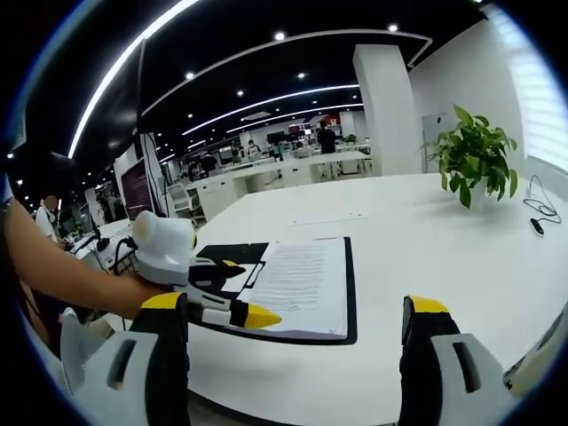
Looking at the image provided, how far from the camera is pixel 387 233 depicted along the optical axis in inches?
18.47

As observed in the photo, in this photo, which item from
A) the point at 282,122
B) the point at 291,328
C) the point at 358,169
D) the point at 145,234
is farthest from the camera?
the point at 282,122

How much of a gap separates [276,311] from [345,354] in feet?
0.460

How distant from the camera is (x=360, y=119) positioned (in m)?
5.445

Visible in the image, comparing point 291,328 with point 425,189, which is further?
point 425,189

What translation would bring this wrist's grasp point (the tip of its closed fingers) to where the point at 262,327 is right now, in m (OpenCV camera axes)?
(-0.040, 0.073, 0.074)

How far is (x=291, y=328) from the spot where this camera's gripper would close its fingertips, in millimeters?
166

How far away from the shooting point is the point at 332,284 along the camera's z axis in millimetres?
332

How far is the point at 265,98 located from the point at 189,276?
5.396 metres

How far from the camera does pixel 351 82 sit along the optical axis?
4.010 meters

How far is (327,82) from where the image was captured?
4.079 m

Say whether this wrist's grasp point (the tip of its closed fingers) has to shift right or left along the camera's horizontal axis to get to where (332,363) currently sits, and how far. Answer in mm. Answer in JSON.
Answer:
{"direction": "right", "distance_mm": 51}

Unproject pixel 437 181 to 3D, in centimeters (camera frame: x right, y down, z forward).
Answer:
(81.3, -20.0, 80.2)

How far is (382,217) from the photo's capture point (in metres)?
0.562

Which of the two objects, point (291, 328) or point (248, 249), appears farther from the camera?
point (248, 249)

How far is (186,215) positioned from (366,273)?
3.527m

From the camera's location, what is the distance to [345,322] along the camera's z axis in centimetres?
24.3

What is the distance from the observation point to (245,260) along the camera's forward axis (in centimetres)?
49.1

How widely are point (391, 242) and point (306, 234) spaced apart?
0.250 m

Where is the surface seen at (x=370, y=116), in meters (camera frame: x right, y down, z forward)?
(1.236, -1.576, 2.444)

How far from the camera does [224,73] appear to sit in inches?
111.24

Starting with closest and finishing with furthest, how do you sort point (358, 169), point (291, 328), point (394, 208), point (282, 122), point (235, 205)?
1. point (291, 328)
2. point (394, 208)
3. point (235, 205)
4. point (358, 169)
5. point (282, 122)

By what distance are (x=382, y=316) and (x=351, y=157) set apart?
2.471 metres

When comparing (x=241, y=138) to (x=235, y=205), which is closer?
(x=235, y=205)

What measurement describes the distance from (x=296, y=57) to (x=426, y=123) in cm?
284.2

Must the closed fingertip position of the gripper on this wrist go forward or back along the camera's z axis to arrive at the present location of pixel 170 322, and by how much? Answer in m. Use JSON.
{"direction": "back", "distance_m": 0.060}

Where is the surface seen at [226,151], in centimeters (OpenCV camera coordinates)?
(-214.5, -218.3, 566.9)
